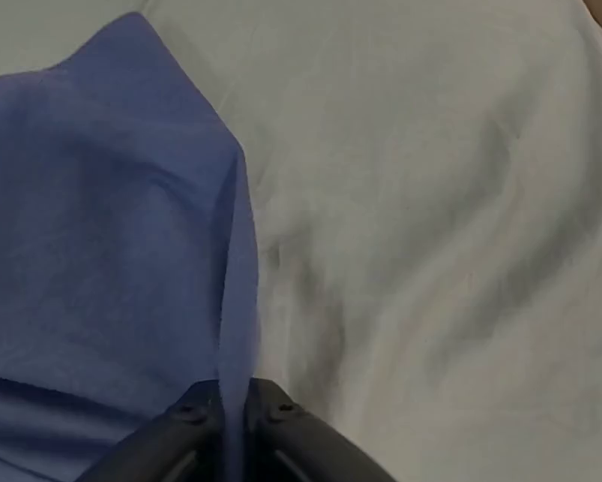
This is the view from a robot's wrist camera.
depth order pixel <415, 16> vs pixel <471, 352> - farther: Pixel <415, 16>
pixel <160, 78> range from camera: 157 mm
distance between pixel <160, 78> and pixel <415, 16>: 152 mm
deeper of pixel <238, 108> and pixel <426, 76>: Pixel <426, 76>
